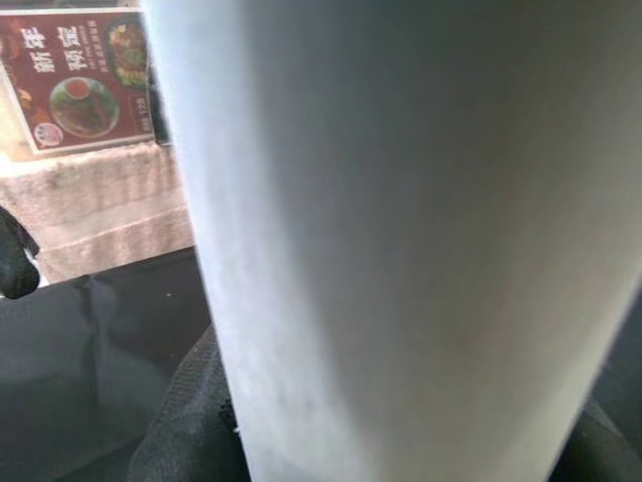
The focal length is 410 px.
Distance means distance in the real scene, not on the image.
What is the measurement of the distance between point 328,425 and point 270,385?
1.1cm

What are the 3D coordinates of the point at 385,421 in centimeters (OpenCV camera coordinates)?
(1.0, 2.8, 6.2)

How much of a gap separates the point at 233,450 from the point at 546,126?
64 mm

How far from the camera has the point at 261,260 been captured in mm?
53

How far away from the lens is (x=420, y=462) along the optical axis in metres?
0.07

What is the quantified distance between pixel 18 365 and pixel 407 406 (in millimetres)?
310

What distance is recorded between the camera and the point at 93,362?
0.27 m

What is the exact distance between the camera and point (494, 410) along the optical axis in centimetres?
6.3

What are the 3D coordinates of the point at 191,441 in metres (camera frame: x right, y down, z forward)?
(-0.019, 0.029, 0.059)

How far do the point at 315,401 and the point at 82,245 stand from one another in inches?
26.71

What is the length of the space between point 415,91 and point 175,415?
0.06 m

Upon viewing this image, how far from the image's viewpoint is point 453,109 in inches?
1.69

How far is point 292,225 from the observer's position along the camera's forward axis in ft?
0.16

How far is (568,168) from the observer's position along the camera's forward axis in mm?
46

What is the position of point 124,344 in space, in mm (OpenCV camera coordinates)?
(-140, 76, 287)

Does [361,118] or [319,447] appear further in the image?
[319,447]

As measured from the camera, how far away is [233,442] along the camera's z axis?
6.5 centimetres

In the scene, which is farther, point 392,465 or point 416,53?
point 392,465

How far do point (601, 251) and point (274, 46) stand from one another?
0.05m

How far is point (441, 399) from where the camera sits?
0.197 ft

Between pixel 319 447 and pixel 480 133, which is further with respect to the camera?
pixel 319 447
